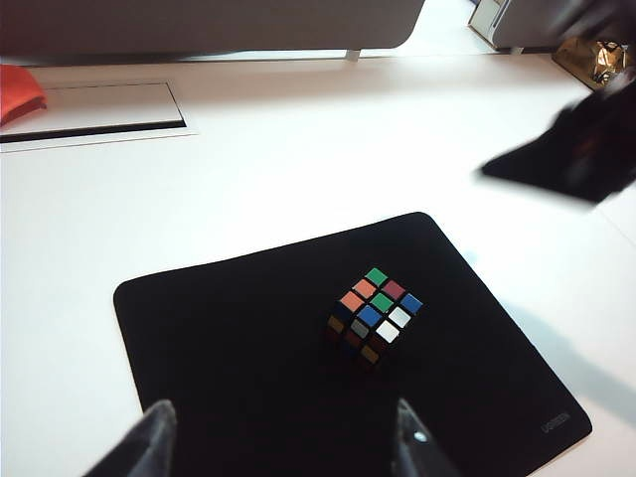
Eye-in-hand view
> Where along the depth axis is the spot at (482, 386), counting from the camera? Answer in a sentence.
The camera's distance to the spot at (482, 386) comes out to 16.7 in.
> Figure out whether the spot at (497, 48) or the spot at (245, 195) is nearer the camera. Answer in a sentence.
Looking at the spot at (245, 195) and the spot at (497, 48), what sits nearer the lens is the spot at (245, 195).
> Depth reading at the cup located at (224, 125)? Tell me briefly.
I can't find the cup in this picture.
> Locate a cube with one point.
(370, 316)
